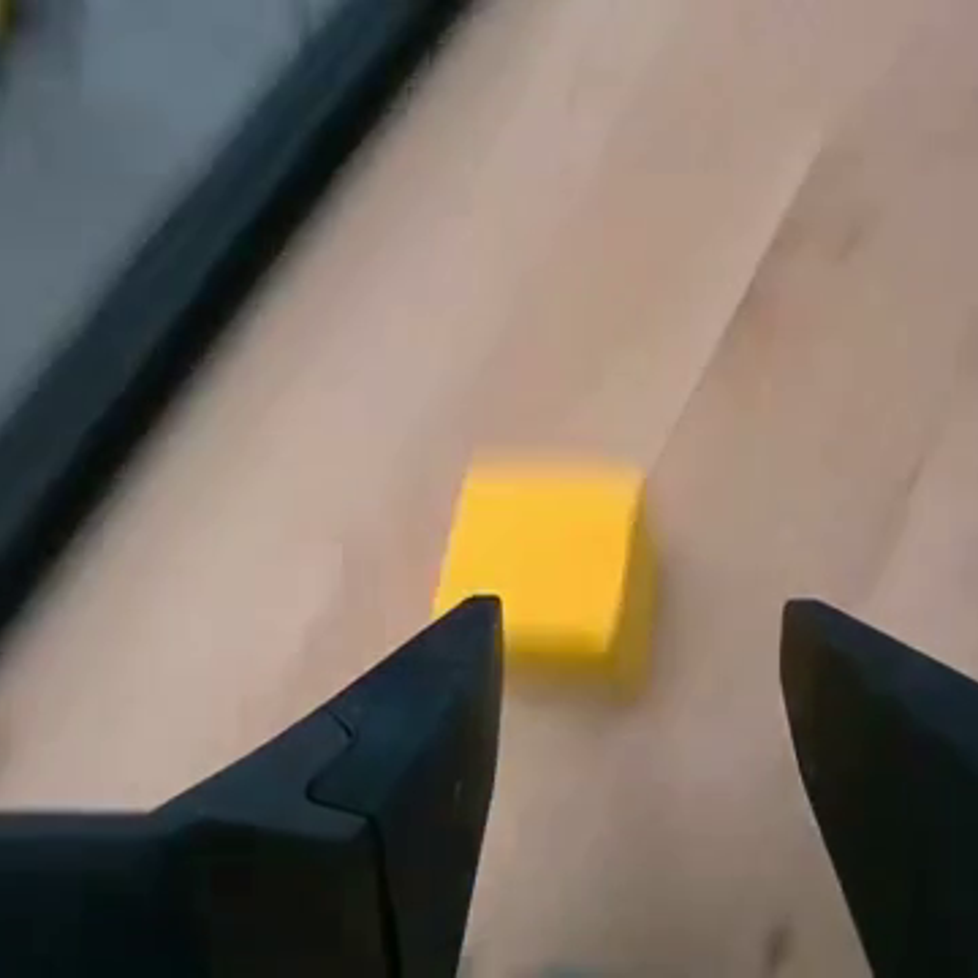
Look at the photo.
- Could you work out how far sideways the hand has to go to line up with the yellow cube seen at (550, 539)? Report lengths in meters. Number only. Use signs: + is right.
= -0.013
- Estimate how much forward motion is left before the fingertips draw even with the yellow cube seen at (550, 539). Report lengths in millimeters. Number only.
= 31
